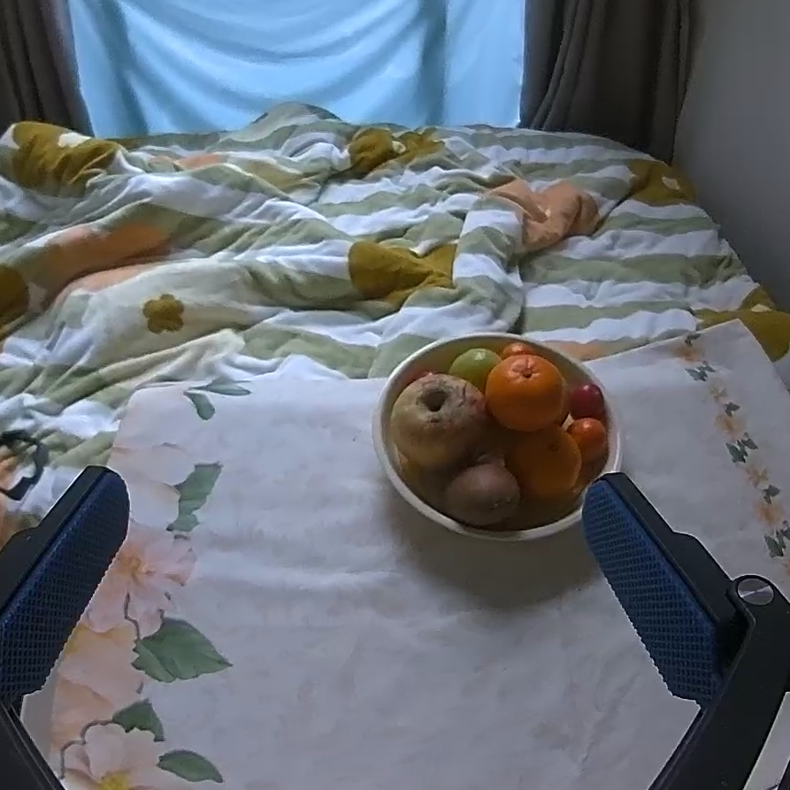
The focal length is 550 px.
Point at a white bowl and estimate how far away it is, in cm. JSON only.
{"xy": [547, 530], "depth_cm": 33.6}
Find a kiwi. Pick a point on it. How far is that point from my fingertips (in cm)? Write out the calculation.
Where the fingertips would meet: at (357, 460), depth ≈ 13.1 cm
Kiwi: at (482, 494), depth ≈ 33.6 cm
Ahead = object depth − fingertip depth = 33.6 − 13.1 = 20.5 cm
Right of the fingertips ≈ 8.1 cm
Down from the fingertips ≈ 8.0 cm
Distance = √(ahead² + right² + down²) = √(20.5² + 8.1² + 8.0²) = 23.4 cm
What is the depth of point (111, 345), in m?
0.768
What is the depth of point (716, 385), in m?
0.458
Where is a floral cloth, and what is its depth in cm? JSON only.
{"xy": [363, 644], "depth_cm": 31.5}
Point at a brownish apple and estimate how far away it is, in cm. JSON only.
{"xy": [438, 418], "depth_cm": 37.2}
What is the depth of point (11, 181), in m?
0.963
